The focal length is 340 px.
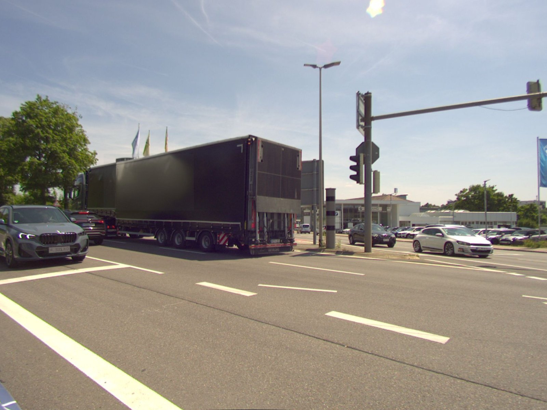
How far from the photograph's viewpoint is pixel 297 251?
12082 mm

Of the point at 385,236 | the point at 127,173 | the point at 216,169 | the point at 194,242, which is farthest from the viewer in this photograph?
the point at 385,236

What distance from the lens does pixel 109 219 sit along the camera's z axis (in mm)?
16691

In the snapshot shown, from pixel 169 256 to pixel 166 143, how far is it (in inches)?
1242

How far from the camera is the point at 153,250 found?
42.1 feet

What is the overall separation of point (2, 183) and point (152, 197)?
6455cm

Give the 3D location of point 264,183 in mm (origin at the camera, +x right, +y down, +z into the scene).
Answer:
(-284, -645, 10837)

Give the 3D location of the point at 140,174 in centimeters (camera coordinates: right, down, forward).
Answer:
(-635, -140, 1589)

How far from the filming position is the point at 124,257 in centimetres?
1078

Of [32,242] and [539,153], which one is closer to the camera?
[32,242]

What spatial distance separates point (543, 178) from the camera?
2668 centimetres

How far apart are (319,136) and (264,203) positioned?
703 centimetres

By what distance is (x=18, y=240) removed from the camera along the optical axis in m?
8.08

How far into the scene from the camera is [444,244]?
16.5 meters

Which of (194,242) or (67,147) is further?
(67,147)

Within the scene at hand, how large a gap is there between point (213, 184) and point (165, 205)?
3359 mm

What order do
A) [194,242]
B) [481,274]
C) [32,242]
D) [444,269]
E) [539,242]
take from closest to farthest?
[32,242], [481,274], [444,269], [194,242], [539,242]

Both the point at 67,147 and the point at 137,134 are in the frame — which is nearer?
the point at 137,134

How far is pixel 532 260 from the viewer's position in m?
14.9

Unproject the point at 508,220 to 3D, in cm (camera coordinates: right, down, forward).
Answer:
(5475, 347, 8326)

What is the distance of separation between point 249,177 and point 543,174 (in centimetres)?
2595

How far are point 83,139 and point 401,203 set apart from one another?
60736 mm

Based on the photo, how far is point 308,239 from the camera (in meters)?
12.3
